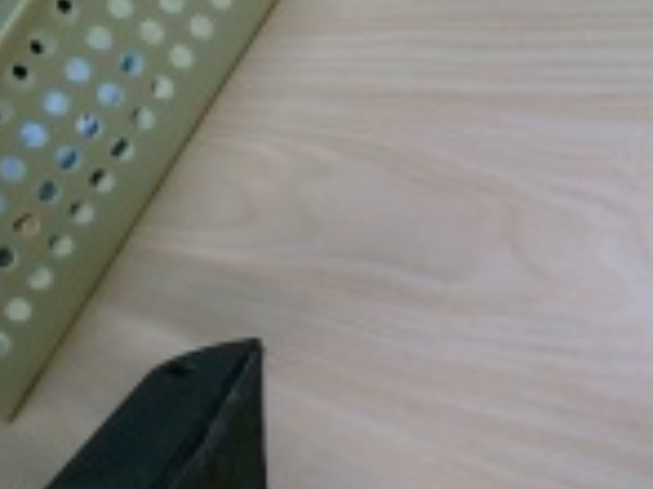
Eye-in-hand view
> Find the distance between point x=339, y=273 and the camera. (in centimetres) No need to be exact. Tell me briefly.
Point x=339, y=273 has a depth from the camera of 29 centimeters.
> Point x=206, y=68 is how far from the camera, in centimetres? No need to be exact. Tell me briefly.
The distance from the camera to point x=206, y=68 is 42 centimeters.
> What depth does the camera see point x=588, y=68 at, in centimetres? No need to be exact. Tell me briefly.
Relative to the camera, point x=588, y=68 sits at a depth of 26 centimeters.
